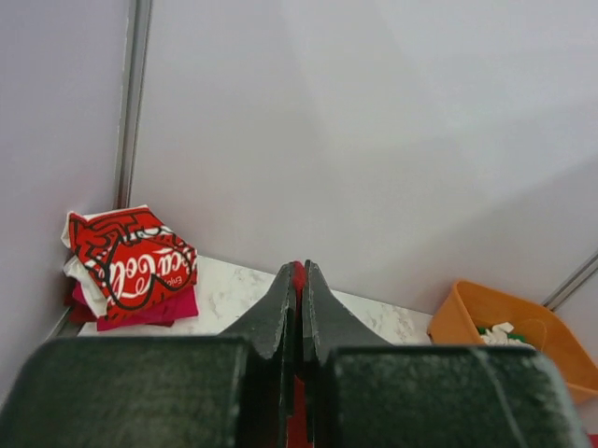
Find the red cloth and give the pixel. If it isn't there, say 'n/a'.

(297, 273)

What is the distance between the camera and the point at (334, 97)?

0.737 m.

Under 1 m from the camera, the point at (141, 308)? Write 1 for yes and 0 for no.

1

